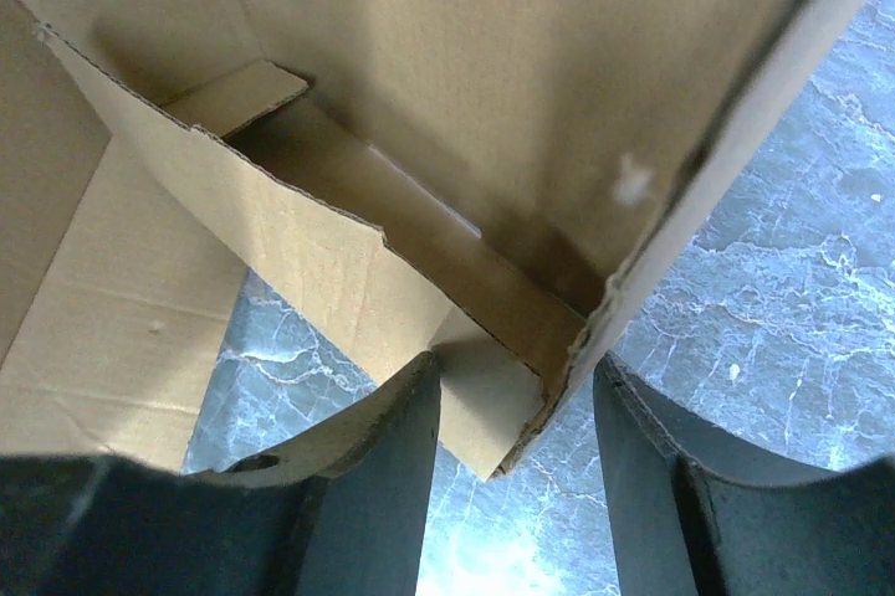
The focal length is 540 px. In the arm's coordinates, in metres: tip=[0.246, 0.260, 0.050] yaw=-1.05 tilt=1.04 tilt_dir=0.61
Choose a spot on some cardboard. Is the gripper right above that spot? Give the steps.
Cardboard: at (464, 201)
Spot straight below the gripper: (516, 360)
Error right in the picture ≈ -0.023 m
Error up in the picture ≈ 0.055 m
Picture right, in the arm's axes = (cos(yaw), sin(yaw)) = (cos(-1.05), sin(-1.05)) = (0.498, -0.867)
Picture up, in the arm's axes = (-sin(yaw), cos(yaw)) = (0.867, 0.498)
Move = error right × picture right + error up × picture up = -0.023 × (0.498, -0.867) + 0.055 × (0.867, 0.498) = (0.036, 0.047) m
Goal = tip + move = (0.246, 0.260) + (0.036, 0.047) = (0.282, 0.307) m
Length of the move = √(0.036² + 0.047²) = 0.059 m
Lined up (within 0.02 m)? 0.059 ≥ 0.02, so no
